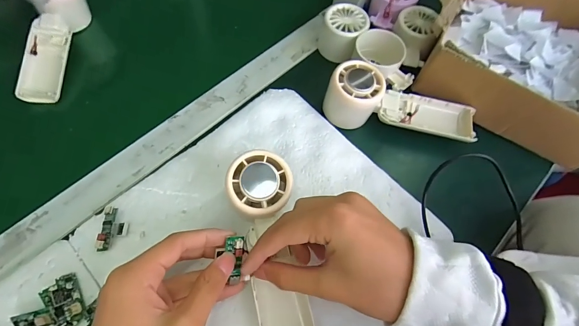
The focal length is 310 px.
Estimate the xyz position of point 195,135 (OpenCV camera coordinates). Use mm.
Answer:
(-105, -31, 342)

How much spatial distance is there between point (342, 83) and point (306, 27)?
5.51 inches

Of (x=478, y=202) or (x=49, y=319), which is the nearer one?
(x=49, y=319)

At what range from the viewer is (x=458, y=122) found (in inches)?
14.27

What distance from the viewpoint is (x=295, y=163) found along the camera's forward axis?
0.330 meters

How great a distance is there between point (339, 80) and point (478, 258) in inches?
7.88

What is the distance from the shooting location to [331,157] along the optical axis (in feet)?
1.099

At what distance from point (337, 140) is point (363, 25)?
0.144 meters

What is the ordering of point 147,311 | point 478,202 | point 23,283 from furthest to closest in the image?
1. point 478,202
2. point 23,283
3. point 147,311

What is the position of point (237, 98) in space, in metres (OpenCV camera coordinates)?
(-0.062, -0.077, 0.369)

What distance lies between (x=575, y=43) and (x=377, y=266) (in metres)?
0.413

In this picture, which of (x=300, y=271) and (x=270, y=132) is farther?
(x=270, y=132)

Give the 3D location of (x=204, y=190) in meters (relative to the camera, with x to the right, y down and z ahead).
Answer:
(-0.085, 0.027, 0.308)

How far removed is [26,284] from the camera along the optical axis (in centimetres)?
25.3

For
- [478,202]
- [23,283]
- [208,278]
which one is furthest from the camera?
[478,202]

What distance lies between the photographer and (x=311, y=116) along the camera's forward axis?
354 mm

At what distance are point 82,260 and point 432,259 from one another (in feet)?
0.936

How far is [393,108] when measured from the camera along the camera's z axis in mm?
342

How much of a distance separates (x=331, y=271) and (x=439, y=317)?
7.1 centimetres

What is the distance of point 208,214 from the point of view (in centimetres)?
29.8

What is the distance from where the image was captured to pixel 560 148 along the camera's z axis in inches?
13.41

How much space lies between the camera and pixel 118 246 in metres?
0.275

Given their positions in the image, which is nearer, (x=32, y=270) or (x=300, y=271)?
(x=300, y=271)
